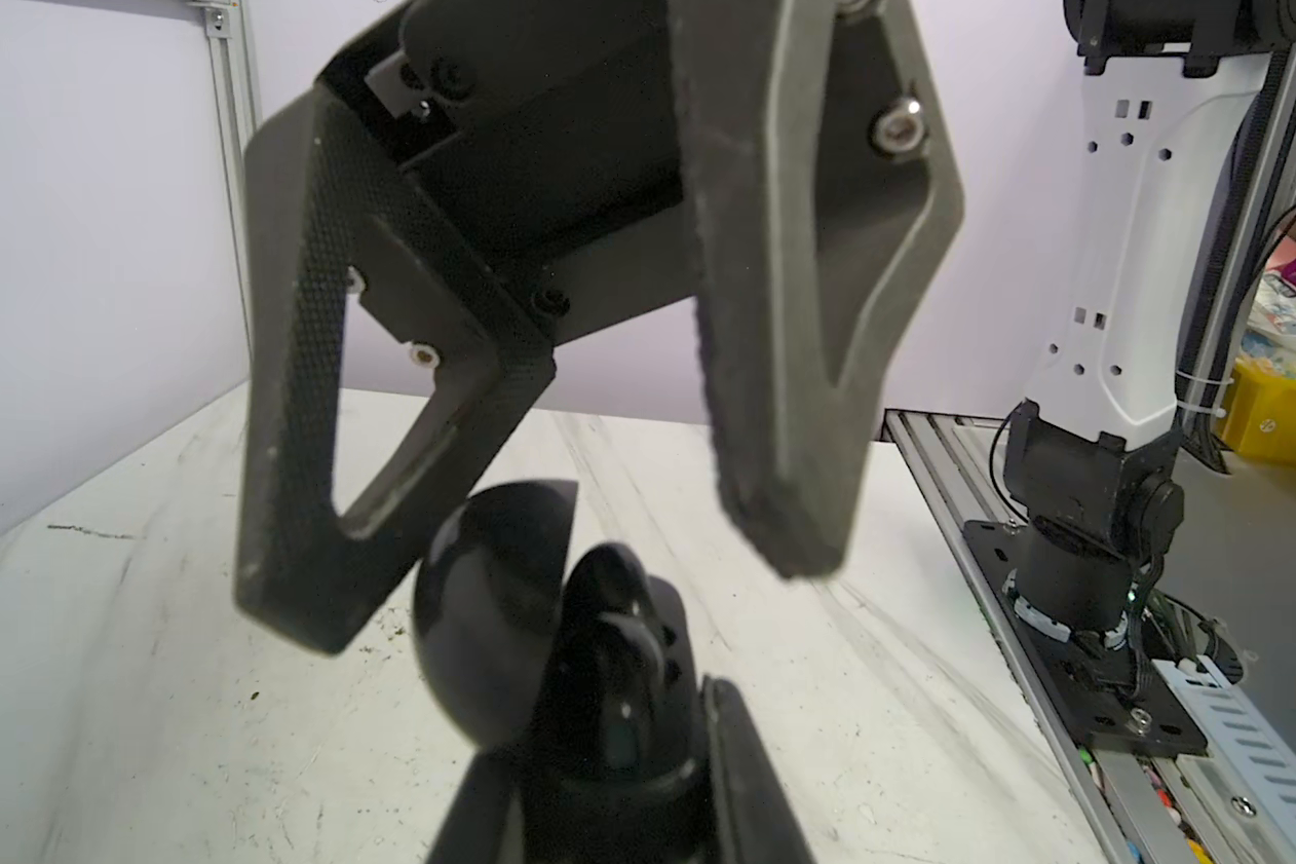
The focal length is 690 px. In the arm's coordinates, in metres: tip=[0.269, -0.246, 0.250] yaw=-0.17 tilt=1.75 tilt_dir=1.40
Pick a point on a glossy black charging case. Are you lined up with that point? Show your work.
Glossy black charging case: pixel (615, 683)
Spot straight below the gripper: (625, 721)
Error right in the picture ~ -0.001 m
Error up in the picture ~ -0.012 m (measured in the arm's xy plane; from this camera angle, the point appears above the landing spot)
Picture right, in the arm's axes = (cos(yaw), sin(yaw)) = (cos(-0.17), sin(-0.17)) = (0.986, -0.169)
Picture up, in the arm's axes = (-sin(yaw), cos(yaw)) = (0.169, 0.986)
Move = error right * picture right + error up * picture up = -0.001 * (0.986, -0.169) + (-0.012) * (0.169, 0.986) = (-0.003, -0.012) m
Target = tip + move = (0.269, -0.246) + (-0.003, -0.012) = (0.266, -0.258) m
Distance to move = sqrt((-0.003)**2 + (-0.012)**2) = 0.012 m
Lined up (within 0.02 m)? 0.012 < 0.02, so yes
